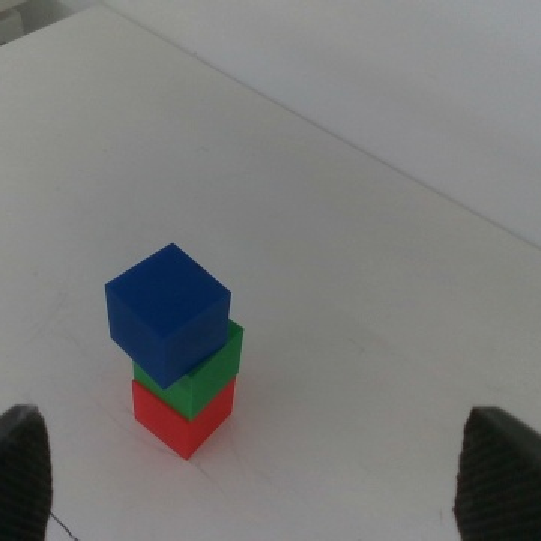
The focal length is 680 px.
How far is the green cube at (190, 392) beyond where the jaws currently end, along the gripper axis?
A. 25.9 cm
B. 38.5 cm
A
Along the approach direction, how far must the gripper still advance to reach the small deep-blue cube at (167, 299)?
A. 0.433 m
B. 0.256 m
B
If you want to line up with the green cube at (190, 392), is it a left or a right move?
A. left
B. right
A
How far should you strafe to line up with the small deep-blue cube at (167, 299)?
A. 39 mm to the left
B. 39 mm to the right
A
